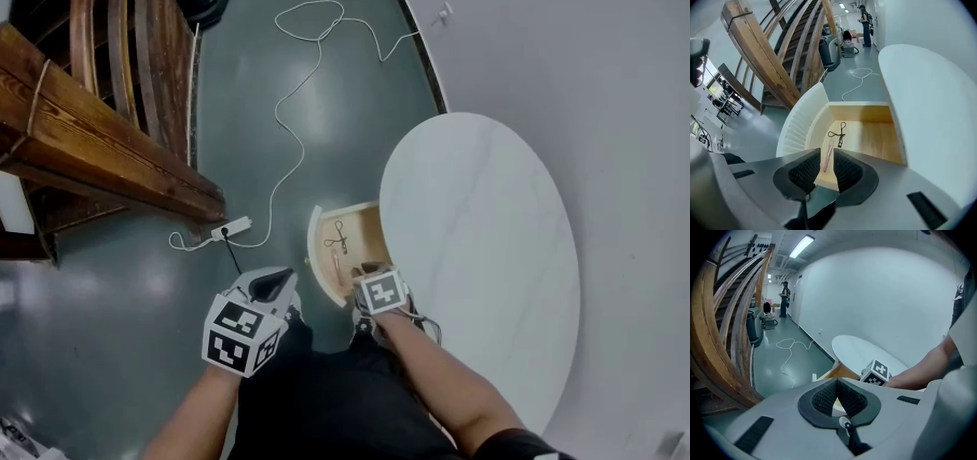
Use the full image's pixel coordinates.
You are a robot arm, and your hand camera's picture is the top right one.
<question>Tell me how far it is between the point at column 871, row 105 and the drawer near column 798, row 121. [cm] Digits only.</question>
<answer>21.1</answer>
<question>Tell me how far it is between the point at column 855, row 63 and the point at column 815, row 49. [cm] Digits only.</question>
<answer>99.6</answer>
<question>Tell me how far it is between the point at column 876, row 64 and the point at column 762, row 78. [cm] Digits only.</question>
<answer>197.2</answer>
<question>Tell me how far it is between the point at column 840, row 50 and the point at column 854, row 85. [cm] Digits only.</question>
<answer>146.3</answer>
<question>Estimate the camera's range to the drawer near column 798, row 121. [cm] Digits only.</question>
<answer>16.9</answer>
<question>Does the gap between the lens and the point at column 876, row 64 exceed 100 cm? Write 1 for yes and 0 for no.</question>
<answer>1</answer>
